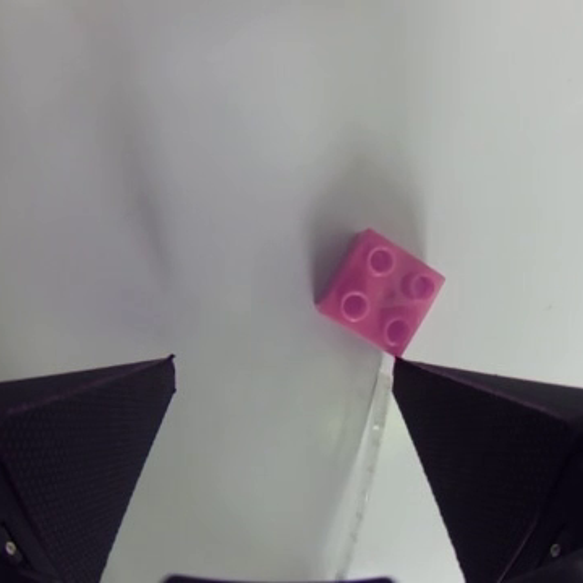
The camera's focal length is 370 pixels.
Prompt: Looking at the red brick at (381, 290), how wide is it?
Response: About 32mm, judging by the image.

